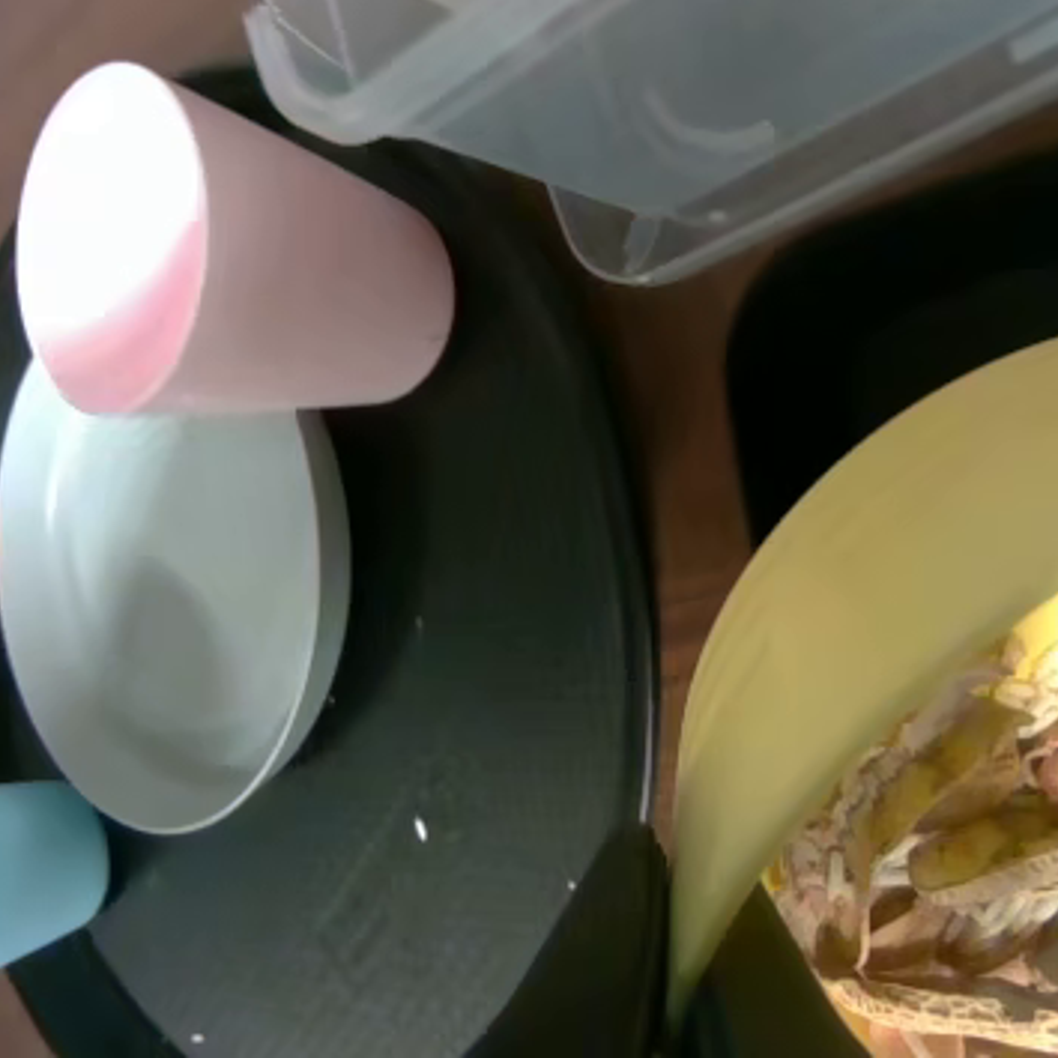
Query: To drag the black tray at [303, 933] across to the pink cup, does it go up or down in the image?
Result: up
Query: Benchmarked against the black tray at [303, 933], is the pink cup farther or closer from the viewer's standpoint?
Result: closer
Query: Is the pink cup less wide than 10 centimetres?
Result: Yes.
